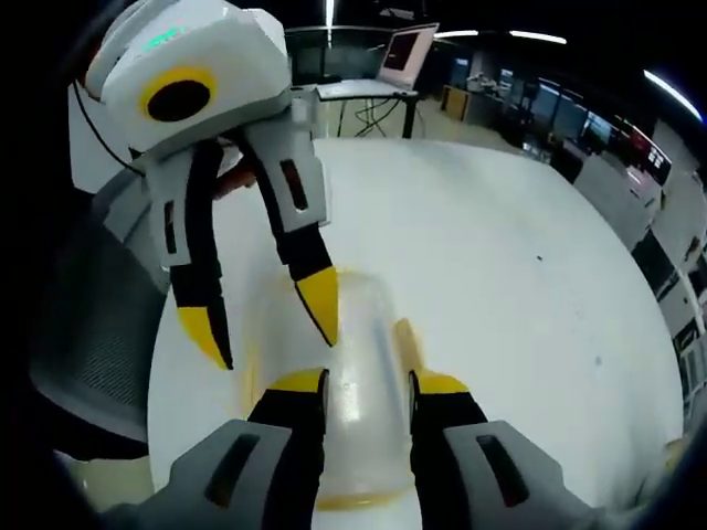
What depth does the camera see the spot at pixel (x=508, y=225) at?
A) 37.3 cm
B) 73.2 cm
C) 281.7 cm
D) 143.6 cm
A
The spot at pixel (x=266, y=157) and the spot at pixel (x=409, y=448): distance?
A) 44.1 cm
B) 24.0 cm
B
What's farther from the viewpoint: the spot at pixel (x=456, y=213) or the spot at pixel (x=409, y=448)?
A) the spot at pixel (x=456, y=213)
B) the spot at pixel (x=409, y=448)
A
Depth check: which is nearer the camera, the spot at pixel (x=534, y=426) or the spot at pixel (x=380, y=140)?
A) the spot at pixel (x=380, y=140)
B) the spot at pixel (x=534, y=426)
B
